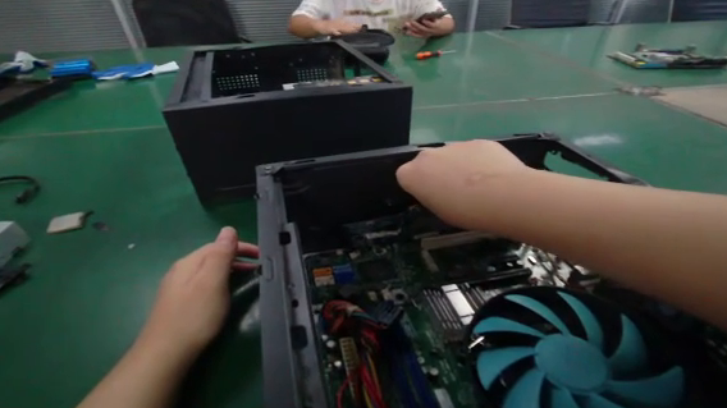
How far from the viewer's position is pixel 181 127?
422 mm

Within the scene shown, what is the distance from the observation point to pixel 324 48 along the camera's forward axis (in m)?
0.718

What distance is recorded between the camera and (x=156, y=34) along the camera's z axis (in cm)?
216.0

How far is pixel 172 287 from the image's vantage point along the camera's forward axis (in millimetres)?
318

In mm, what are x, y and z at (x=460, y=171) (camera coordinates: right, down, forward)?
(65, -30, 267)

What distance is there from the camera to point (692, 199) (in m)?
0.192

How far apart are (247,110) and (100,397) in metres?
0.323

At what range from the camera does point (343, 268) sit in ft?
1.314

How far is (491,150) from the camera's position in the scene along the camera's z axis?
27.0cm

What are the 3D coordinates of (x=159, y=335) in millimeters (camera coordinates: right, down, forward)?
(-136, 115, 289)

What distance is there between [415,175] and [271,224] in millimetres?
114

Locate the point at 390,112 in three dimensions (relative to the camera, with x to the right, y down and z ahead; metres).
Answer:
(0.032, -0.144, 0.458)

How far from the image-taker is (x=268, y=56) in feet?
2.290

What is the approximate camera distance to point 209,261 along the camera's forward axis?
1.057ft
